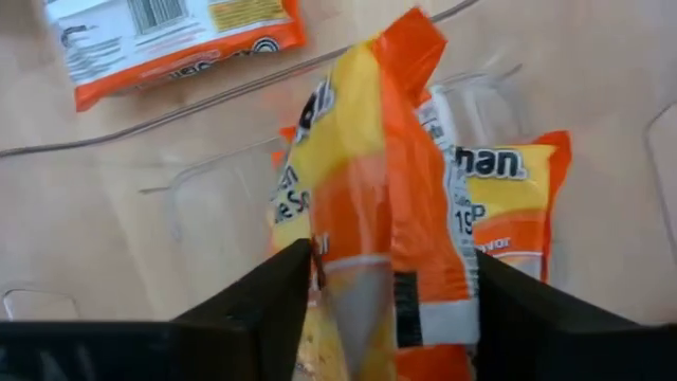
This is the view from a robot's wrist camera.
For this image, determine the depth of the surface at (343, 16). I need it in cm. A rough figure will do. Tell me briefly.
About 19 cm from the camera.
ok so the surface at (600, 276) and the surface at (354, 271), which one is further away from the camera in this shot
Tell me briefly.
Probably the surface at (600, 276).
Would you say the surface at (39, 53) lies more than 50 cm from where the camera is? Yes or no?
No.
How far from the camera would you say the surface at (166, 47) is in cm? A rough figure will do. Tell me briefly.
The depth is 17 cm.
Estimate, in the real 3D scene, the distance from the surface at (354, 271) to the surface at (343, 16). I need it in cm. A rough figure will do. Tell me briefly.
Somewhere around 16 cm.
